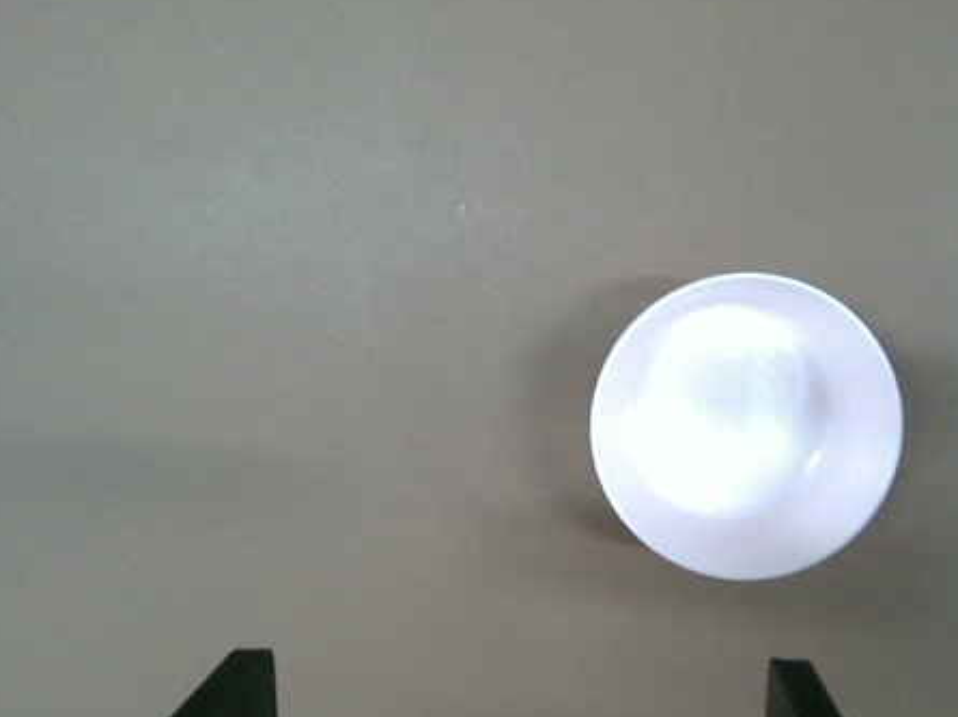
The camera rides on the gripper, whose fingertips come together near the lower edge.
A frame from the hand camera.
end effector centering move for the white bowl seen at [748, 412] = 8.3 cm to the right, 3.6 cm up
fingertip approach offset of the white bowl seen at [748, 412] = 19.3 cm
